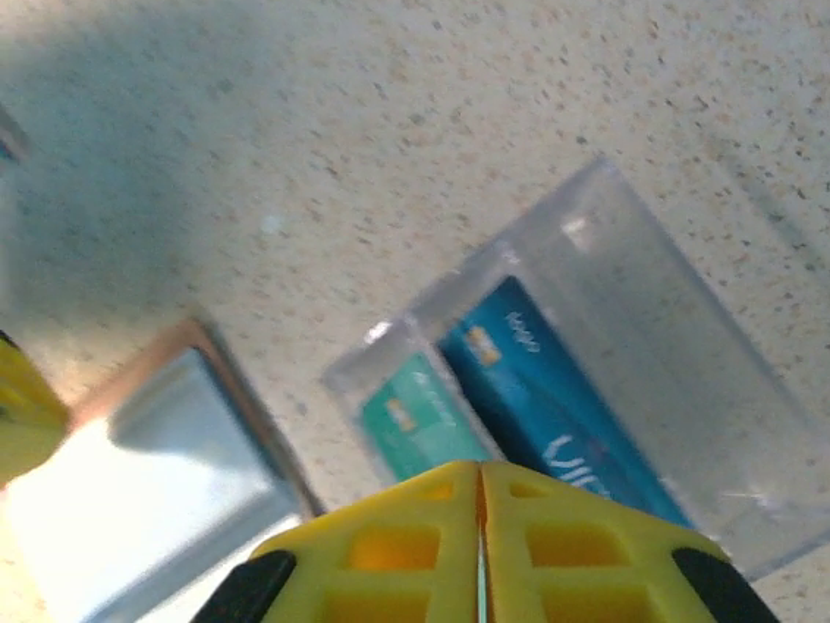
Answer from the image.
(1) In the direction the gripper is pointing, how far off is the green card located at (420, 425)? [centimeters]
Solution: 6.7 centimeters.
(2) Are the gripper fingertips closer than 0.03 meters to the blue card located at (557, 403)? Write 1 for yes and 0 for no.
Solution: 0
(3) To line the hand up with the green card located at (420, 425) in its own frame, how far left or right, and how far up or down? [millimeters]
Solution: The alignment correction needed for the green card located at (420, 425) in the gripper frame is 17 millimeters to the left and 45 millimeters down.
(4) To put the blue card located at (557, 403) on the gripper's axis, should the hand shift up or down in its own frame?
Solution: For pointing at the blue card located at (557, 403), the required vertical shift in the tool frame is down.
